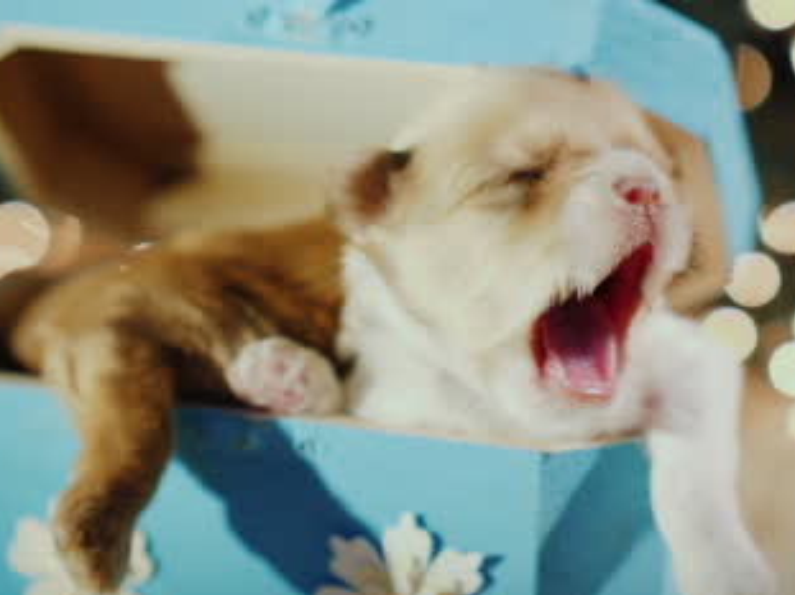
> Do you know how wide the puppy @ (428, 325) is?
2.9 inches
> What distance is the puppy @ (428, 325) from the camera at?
15.9 inches
